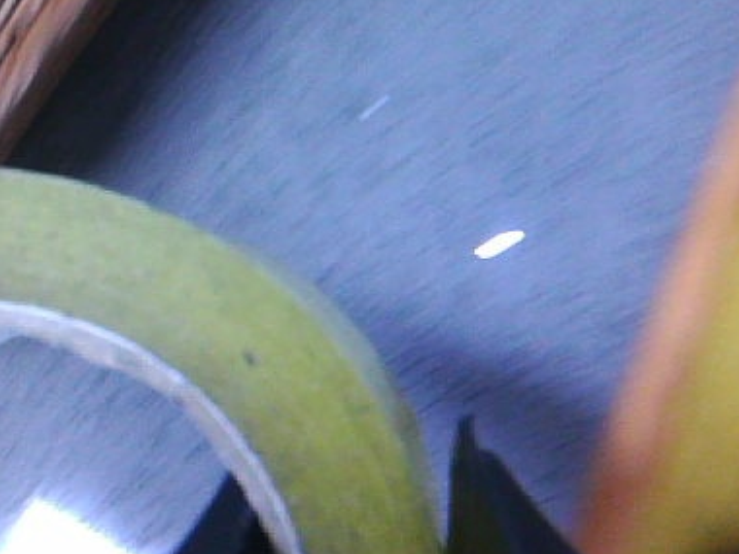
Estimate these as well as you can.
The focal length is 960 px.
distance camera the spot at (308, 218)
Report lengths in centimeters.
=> about 29.6 centimetres
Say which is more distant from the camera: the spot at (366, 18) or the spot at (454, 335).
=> the spot at (366, 18)
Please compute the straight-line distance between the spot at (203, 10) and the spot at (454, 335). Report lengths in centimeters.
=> about 14.3 centimetres
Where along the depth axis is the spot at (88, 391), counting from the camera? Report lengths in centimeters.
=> about 28.6 centimetres
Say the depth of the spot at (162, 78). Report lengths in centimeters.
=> about 31.8 centimetres
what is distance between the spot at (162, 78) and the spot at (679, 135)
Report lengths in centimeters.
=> about 16.6 centimetres
